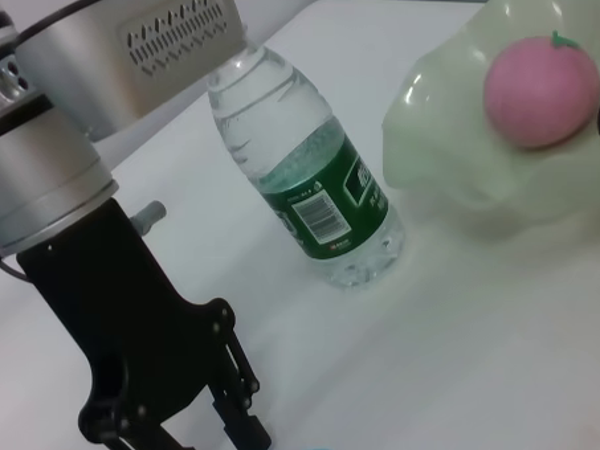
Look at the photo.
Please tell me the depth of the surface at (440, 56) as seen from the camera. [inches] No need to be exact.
20
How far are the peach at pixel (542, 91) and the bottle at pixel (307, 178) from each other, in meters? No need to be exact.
0.14
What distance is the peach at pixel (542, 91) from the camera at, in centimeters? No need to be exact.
44
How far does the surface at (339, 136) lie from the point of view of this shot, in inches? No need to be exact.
17
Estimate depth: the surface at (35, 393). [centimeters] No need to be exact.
59
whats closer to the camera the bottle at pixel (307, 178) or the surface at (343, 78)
bottle at pixel (307, 178)
